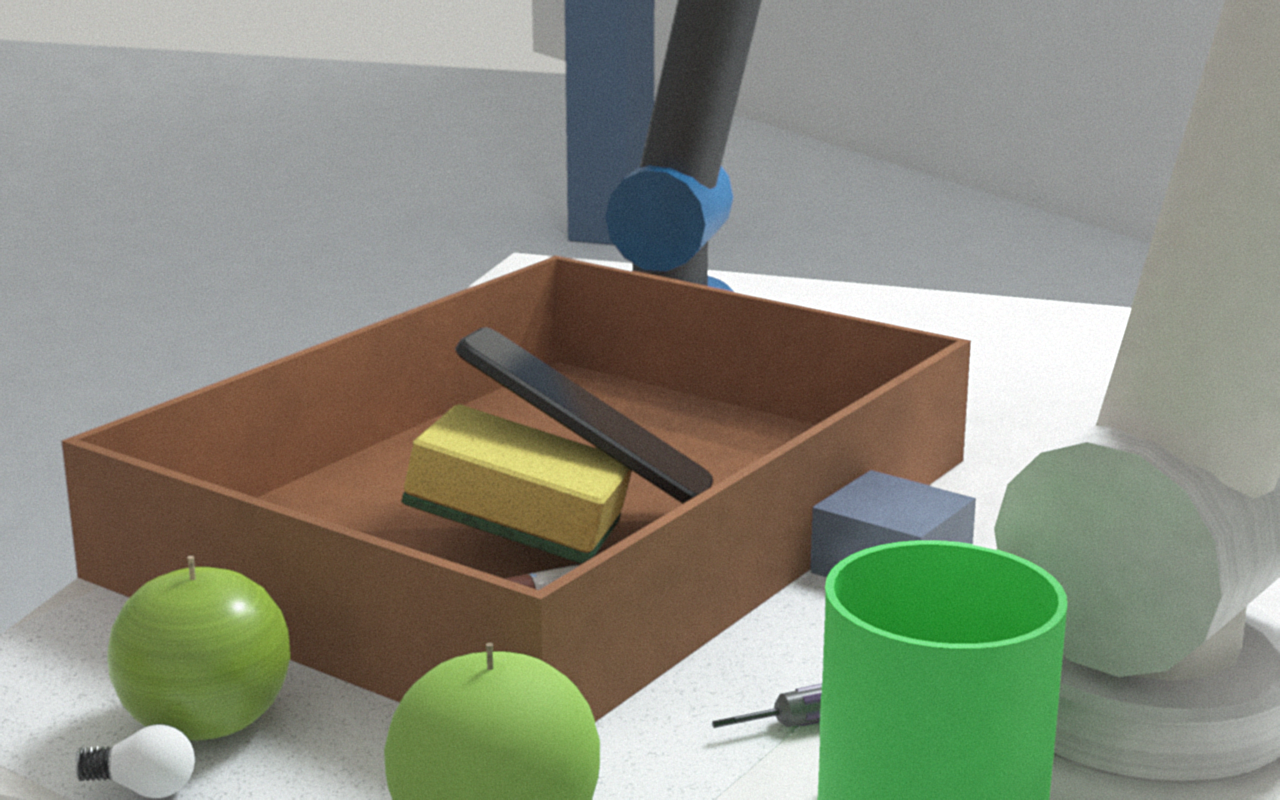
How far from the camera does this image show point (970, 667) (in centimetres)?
66.8

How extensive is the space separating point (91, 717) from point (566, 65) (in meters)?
3.002

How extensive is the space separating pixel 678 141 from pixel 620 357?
14.9 cm

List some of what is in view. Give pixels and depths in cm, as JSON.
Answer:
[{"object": "phone", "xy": [584, 414], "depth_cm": 95.1}, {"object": "sponge", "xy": [516, 483], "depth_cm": 91.1}]

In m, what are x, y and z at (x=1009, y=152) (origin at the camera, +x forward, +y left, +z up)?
(4.131, -0.821, 0.550)

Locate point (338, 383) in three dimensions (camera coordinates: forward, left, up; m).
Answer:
(1.067, 0.173, 0.009)

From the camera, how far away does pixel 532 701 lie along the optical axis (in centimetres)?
68.7

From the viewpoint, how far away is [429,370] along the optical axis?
3.715 ft

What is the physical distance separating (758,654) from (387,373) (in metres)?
0.338

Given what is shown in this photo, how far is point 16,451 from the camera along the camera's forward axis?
2766mm

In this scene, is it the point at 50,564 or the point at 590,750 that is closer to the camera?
the point at 590,750

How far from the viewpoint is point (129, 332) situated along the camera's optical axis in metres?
3.286

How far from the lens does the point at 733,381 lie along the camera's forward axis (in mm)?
1162

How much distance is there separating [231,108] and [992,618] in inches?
181.05

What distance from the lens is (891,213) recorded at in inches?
159.39

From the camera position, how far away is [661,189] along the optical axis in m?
1.230

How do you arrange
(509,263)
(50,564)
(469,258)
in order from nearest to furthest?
1. (509,263)
2. (50,564)
3. (469,258)

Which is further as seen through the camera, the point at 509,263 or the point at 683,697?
the point at 509,263
